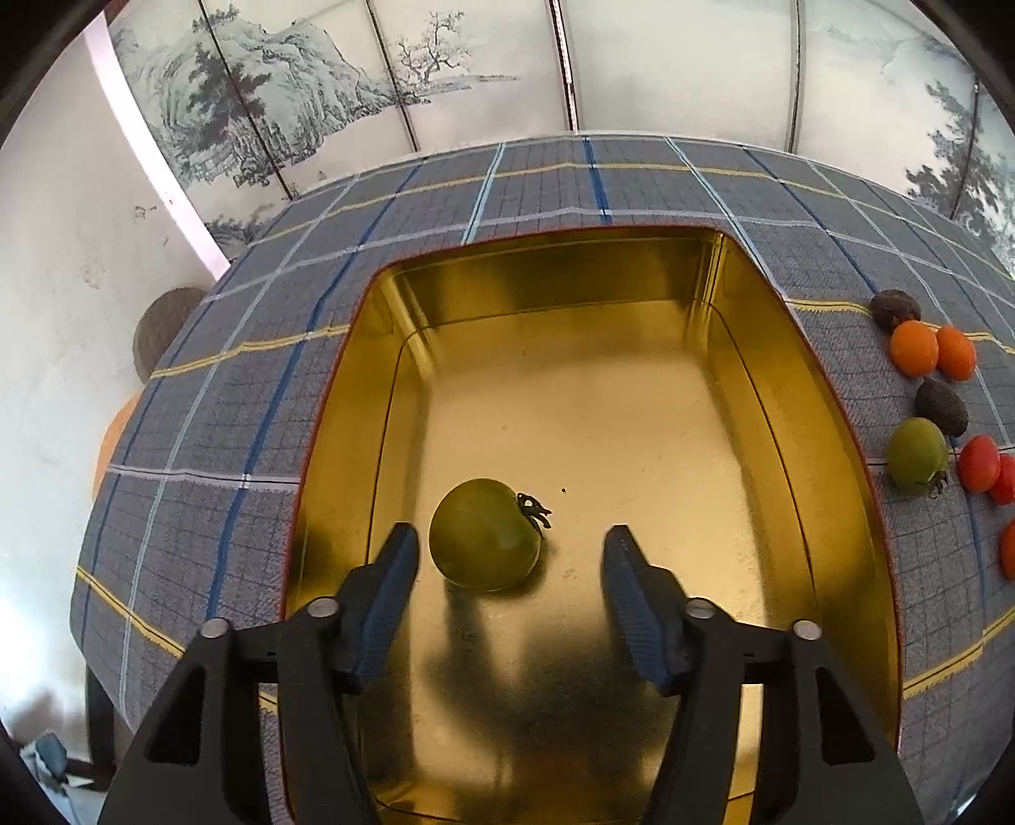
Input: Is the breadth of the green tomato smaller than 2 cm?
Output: No
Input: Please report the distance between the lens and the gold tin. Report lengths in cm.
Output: 10.7 cm
